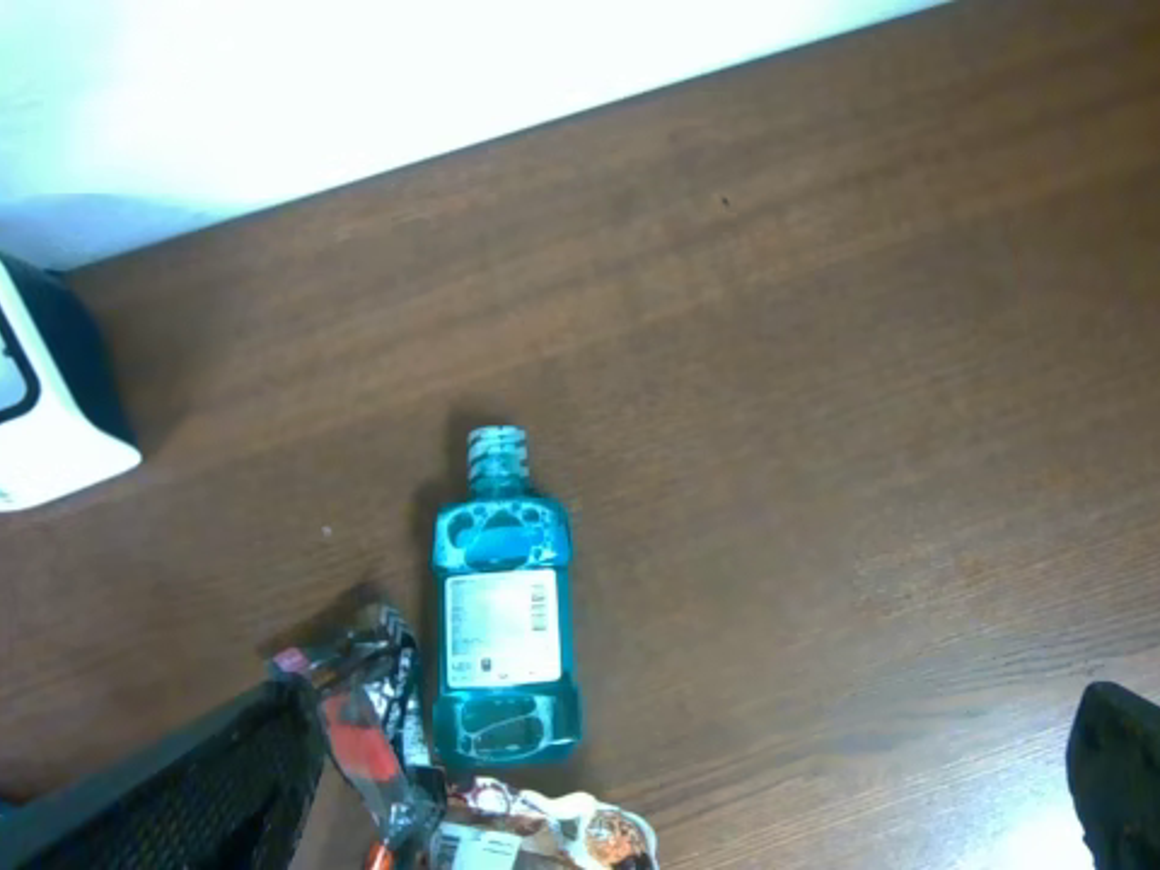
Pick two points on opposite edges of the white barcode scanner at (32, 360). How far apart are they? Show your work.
Actual span ≈ 13.4 cm
Edge pixels: (32, 267), (32, 506)
Span in the image = 506 − 267 = 239 px
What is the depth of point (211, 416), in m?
0.461
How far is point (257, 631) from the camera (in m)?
0.437
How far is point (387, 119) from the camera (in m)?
0.453
